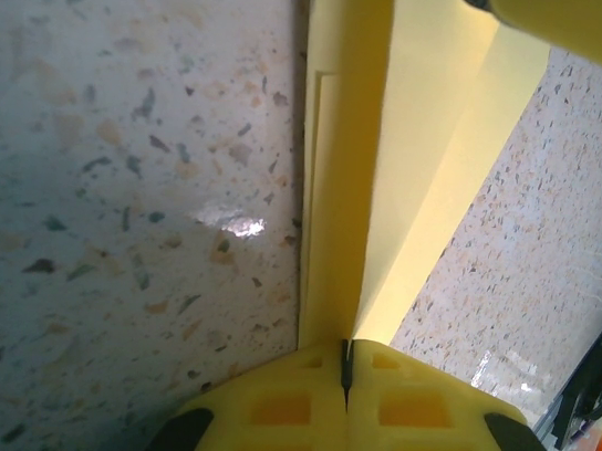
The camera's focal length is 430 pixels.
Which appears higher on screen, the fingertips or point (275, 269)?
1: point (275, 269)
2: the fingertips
1
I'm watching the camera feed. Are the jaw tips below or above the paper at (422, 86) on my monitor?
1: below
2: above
1
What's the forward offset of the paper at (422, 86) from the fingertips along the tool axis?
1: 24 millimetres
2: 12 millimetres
2
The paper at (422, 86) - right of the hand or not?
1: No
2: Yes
2
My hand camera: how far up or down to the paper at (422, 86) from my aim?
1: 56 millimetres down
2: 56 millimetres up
2
